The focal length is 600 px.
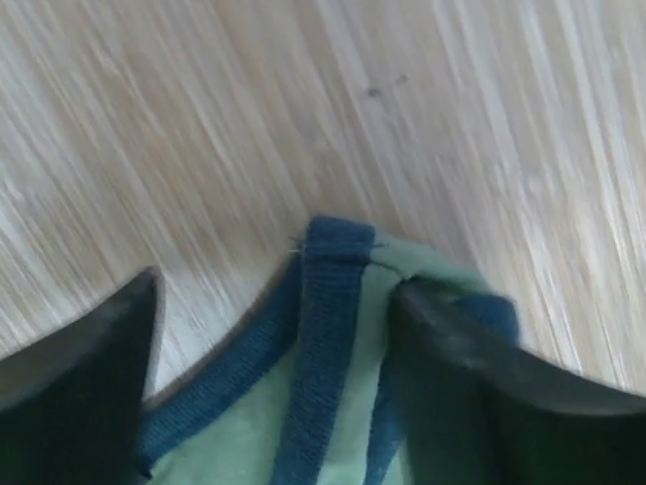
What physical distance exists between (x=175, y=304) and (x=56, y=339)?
0.198 feet

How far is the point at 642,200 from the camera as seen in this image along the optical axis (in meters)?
0.19

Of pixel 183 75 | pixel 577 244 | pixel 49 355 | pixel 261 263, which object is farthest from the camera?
pixel 577 244

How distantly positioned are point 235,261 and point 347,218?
1.27 inches

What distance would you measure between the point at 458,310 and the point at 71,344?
7.1cm

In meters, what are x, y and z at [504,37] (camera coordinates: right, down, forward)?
(0.048, -0.055, 0.160)

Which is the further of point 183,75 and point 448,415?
point 183,75

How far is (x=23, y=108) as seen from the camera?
0.13 meters

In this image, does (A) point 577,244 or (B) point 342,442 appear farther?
(A) point 577,244

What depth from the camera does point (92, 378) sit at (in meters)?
0.10

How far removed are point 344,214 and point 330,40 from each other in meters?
0.04

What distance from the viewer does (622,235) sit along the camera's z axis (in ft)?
0.63

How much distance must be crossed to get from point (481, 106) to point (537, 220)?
40 mm

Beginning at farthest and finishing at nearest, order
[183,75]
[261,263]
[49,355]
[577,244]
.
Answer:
[577,244] > [261,263] > [183,75] > [49,355]

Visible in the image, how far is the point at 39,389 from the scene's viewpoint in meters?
0.08

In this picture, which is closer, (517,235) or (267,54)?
(267,54)

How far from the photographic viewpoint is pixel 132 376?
0.12m

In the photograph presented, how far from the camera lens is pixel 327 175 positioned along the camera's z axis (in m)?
0.16

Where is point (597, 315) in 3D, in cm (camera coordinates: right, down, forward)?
(8.9, 2.3, 20.0)

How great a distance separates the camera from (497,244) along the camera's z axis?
7.12 inches

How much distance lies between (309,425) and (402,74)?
0.10 m

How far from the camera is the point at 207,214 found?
153mm

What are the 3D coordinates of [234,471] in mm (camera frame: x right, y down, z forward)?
(-26, 66, 174)
